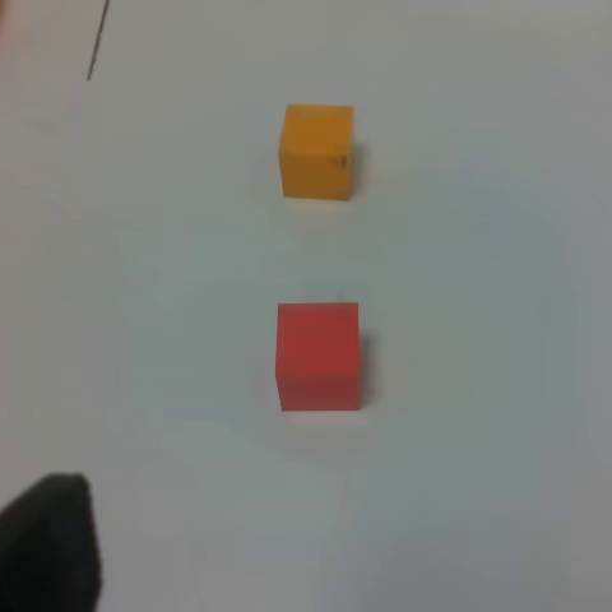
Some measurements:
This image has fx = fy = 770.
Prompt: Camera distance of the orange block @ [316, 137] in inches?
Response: The orange block @ [316, 137] has a depth from the camera of 17.8 inches.

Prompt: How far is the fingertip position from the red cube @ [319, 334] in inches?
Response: The straight-line distance between the gripper tips and the red cube @ [319, 334] is 10.0 inches.

